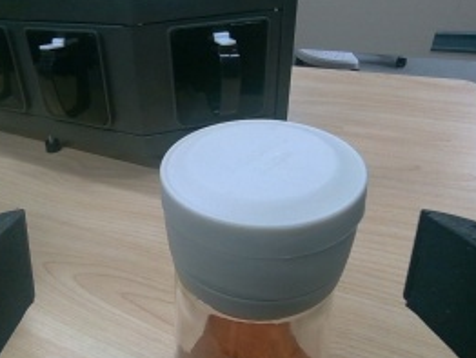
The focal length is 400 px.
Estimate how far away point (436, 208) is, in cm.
31.9
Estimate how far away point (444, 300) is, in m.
0.08
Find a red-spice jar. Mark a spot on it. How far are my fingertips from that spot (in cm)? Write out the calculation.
Where the fingertips would meet: at (214, 219), depth ≈ 11.2 cm
Red-spice jar: at (264, 179), depth ≈ 11.2 cm
Forward = object depth − fingertip depth = 11.2 − 11.2 = 0.0 cm
Right of the fingertips ≈ 1.4 cm
Down from the fingertips ≈ -1.1 cm
Distance = √(forward² + right² + down²) = √(0.0² + 1.4² + (-1.1)²) = 1.8 cm
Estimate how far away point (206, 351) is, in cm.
13.7
